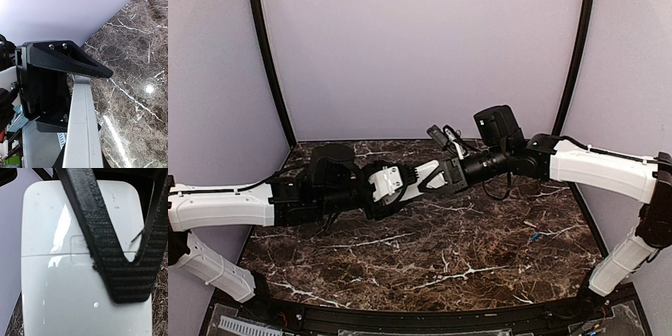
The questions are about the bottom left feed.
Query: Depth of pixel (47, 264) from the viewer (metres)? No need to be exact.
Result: Around 0.07 metres.
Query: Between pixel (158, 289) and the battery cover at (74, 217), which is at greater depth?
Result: Pixel (158, 289) is the more distant one.
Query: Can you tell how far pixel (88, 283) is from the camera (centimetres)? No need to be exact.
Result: Roughly 7 centimetres from the viewpoint.
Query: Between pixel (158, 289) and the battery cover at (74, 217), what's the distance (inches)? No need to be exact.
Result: About 12 inches apart.
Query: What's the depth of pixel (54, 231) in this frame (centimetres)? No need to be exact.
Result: Looks like 7 centimetres.
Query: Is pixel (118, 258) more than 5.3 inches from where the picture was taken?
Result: No
